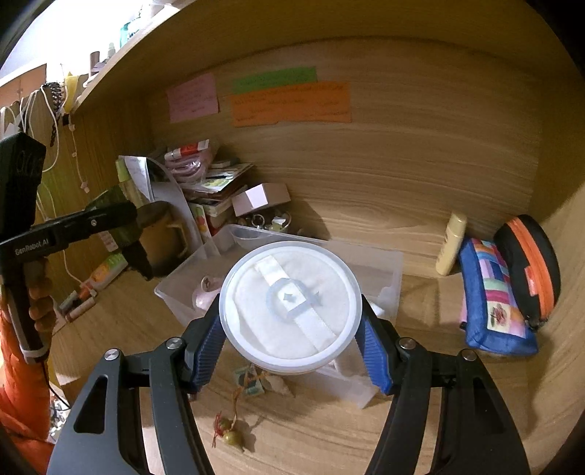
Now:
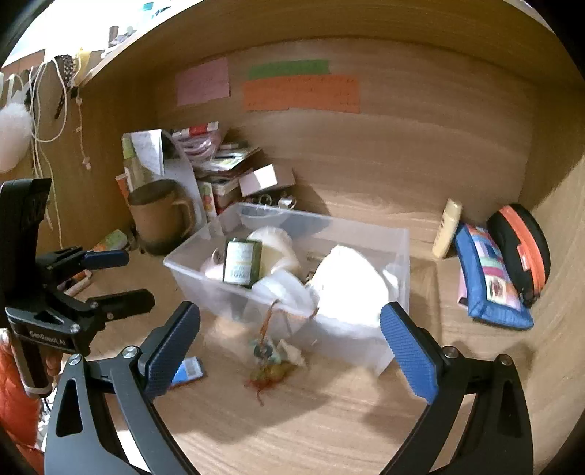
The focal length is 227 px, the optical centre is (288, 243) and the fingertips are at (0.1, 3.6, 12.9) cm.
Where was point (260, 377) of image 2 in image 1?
[244, 404]
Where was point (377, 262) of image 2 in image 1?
[371, 285]
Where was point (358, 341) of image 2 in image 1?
[343, 372]
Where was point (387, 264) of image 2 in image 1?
[383, 288]
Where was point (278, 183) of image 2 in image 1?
[270, 202]
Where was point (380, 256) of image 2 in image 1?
[375, 278]
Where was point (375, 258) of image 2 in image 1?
[370, 280]
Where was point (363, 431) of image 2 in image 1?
[340, 462]
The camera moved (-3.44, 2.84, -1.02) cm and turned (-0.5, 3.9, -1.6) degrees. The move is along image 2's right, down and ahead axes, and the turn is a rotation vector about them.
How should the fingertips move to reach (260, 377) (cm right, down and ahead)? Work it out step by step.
In image 1: (244, 404)
Lens distortion: too large to triangulate
Depth ≈ 19.3 cm
Right of the camera ≈ -2.8 cm
Down from the camera ≈ 13.1 cm
Offset = (right, down, depth) - fingertips = (-2.8, 13.1, 19.3) - (0.1, 3.6, 12.9) = (-2.9, 9.5, 6.4) cm
Between the fingers? no
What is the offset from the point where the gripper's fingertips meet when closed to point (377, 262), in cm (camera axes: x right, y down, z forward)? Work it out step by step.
In image 1: (371, 285)
Lens distortion: small
Without the rotation = (371, 285) rotated by (0.5, -3.9, 1.6) degrees = (353, 284)
Disparity in x = 353 - 377 = -24 px
Pixels from centre = 353 - 288 = 65 px
Depth = (focal length · move right - pixels from centre · move ahead) / disparity = (227 · (-3.44) - 65 · (-1.02)) / (-24) = (-780.88 - (-66.3)) / (-24) = -714.58 / (-24) = 29.8 cm
Right of the camera ≈ 12.3 cm
Down from the camera ≈ 2.6 cm
Offset = (right, down, depth) - fingertips = (12.3, 2.6, 29.8) - (0.1, 3.6, 12.9) = (12.2, -1.0, 16.9) cm
Between the fingers? no
